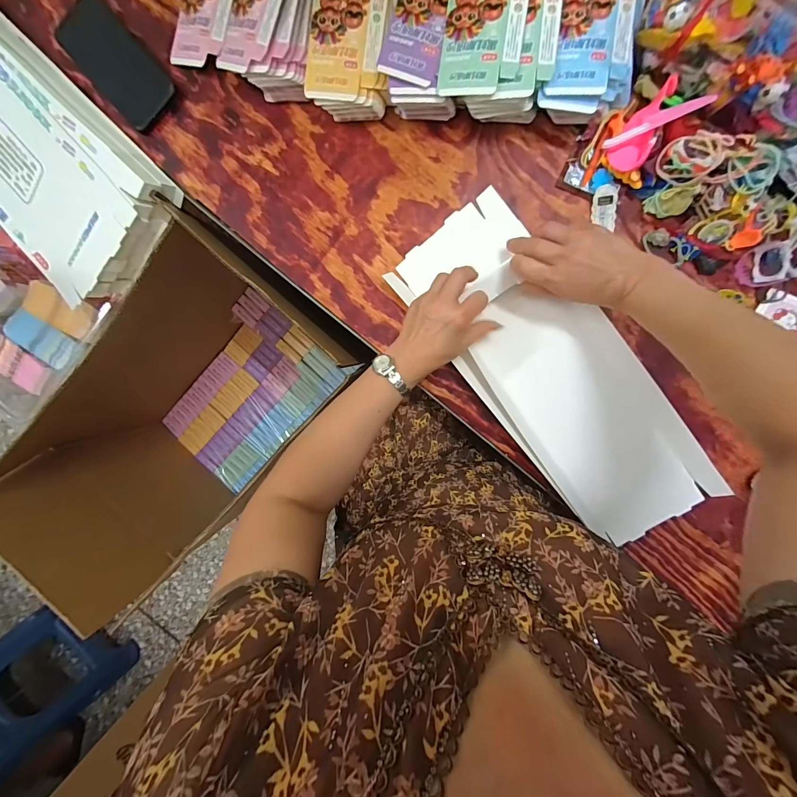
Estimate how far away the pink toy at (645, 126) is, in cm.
40.8
